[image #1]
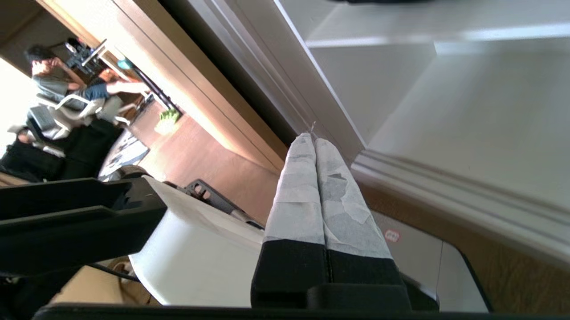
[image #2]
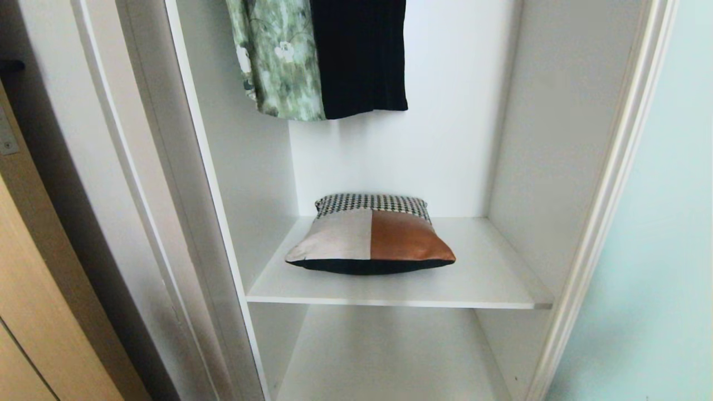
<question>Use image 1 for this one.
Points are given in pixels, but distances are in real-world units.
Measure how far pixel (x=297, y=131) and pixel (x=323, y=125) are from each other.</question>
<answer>About 9 centimetres.</answer>
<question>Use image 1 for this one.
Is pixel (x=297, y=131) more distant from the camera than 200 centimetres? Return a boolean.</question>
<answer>False</answer>
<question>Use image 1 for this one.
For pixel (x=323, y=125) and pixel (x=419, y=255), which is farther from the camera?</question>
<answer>My answer is pixel (x=323, y=125).</answer>
